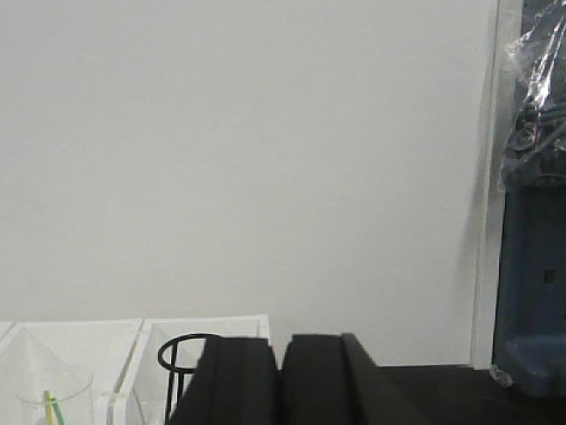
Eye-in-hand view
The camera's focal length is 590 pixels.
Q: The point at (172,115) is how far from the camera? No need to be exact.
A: 75 centimeters from the camera.
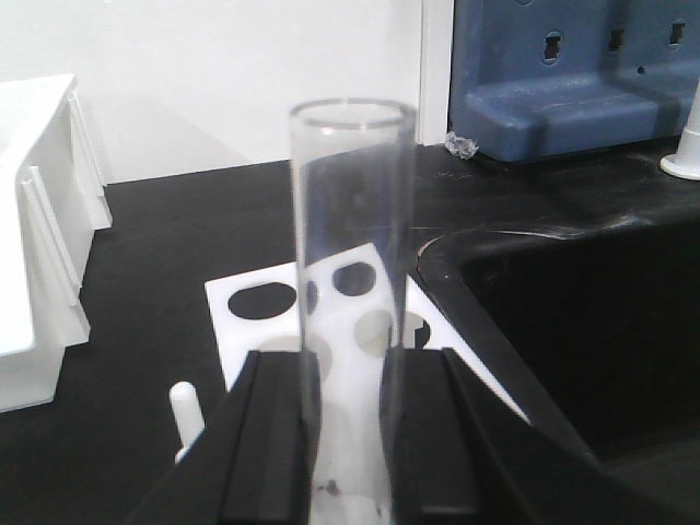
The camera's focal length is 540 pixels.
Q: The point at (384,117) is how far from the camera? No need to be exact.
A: 9 centimeters from the camera.
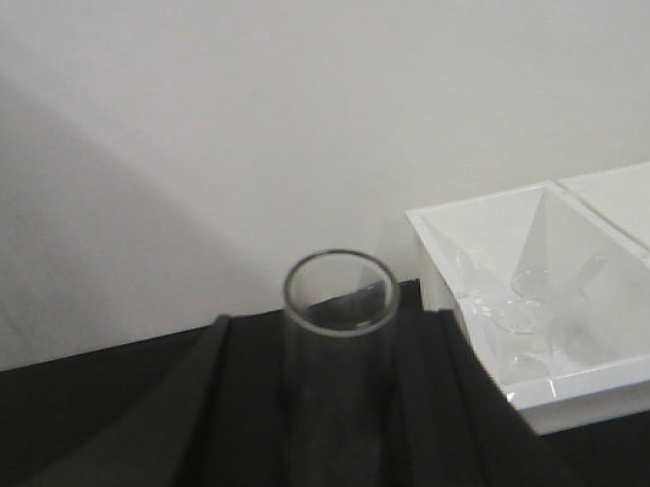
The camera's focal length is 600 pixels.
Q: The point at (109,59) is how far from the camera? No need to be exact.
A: 58 centimeters from the camera.
